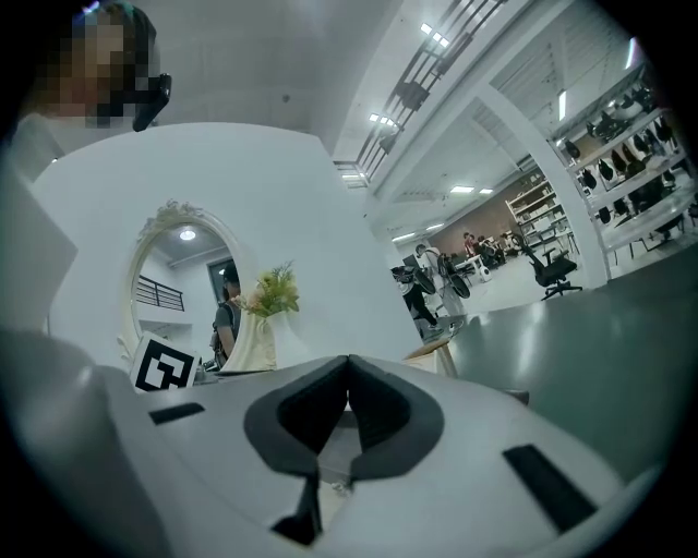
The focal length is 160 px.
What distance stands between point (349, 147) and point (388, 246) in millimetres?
2446

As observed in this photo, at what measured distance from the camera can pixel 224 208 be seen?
50.8cm

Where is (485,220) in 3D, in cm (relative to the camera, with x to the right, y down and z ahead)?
(410.2, -166.3, 392.6)

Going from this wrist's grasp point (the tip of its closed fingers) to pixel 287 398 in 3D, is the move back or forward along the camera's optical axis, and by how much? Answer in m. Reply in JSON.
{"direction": "back", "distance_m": 0.048}

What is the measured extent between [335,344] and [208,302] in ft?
1.485

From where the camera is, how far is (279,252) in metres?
0.556

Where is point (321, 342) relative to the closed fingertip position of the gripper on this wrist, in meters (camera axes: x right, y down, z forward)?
(-0.084, 0.171, 0.419)

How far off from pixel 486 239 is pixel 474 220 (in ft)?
2.374

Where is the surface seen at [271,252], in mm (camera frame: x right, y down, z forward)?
(-272, -85, 543)

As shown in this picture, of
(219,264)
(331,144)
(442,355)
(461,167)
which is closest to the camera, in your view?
(219,264)

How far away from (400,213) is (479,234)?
104.68 inches

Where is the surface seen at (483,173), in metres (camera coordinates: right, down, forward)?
(3.369, -2.558, 3.002)

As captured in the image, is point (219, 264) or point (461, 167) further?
point (461, 167)

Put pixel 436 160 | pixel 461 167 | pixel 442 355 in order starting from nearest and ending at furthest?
pixel 442 355 → pixel 436 160 → pixel 461 167

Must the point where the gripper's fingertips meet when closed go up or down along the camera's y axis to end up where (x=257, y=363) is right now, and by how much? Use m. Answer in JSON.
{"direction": "down", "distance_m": 0.208}

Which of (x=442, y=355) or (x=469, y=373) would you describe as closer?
(x=442, y=355)

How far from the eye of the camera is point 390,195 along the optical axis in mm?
2808

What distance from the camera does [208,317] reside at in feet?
1.414

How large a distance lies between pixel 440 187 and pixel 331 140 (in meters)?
2.728

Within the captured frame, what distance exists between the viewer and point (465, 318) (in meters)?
2.193

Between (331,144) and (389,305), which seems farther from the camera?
(331,144)

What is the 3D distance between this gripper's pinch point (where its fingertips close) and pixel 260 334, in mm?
443

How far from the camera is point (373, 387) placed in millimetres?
78

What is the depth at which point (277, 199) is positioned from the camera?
612 millimetres

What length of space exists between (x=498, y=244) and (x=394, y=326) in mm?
5209

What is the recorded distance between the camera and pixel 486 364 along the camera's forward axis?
105.5cm

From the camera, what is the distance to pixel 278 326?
1.293 feet
